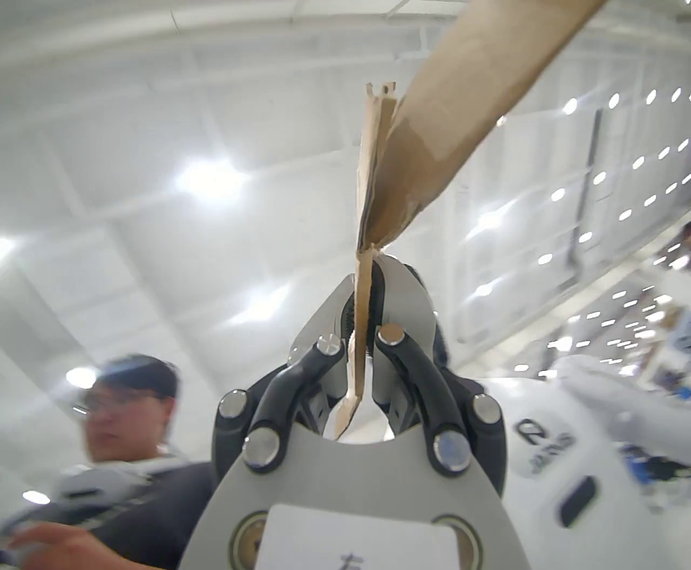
the spot at pixel (x=232, y=312) camera depth (m): 3.96
the spot at pixel (x=561, y=125) camera depth (m): 4.32
farther target (the spot at pixel (x=613, y=223), the spot at pixel (x=317, y=117)): spot at pixel (x=613, y=223)
estimated 3D distance, the spot at pixel (x=276, y=310) to the spot at pixel (x=456, y=203) (m): 3.39
depth to the spot at pixel (x=276, y=310) (m): 4.18
foreground pick, the spot at pixel (x=549, y=265) vs the spot at pixel (x=456, y=203): spot at pixel (x=456, y=203)
